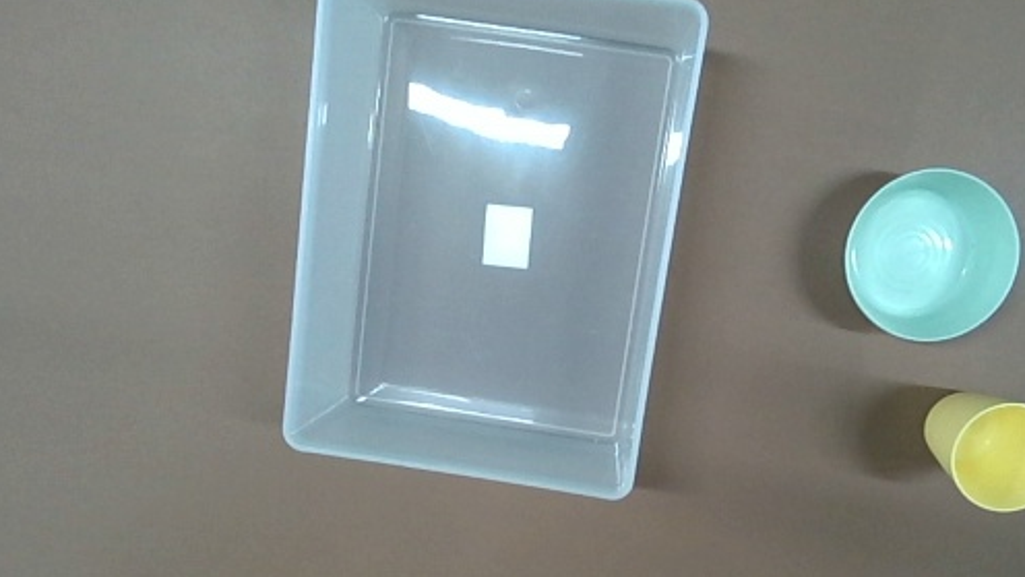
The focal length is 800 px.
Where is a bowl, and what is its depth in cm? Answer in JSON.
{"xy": [935, 240], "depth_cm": 59.5}
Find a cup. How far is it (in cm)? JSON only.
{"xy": [1003, 451], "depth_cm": 58.6}
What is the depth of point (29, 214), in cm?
62.8
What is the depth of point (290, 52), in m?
0.60
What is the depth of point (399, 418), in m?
0.62
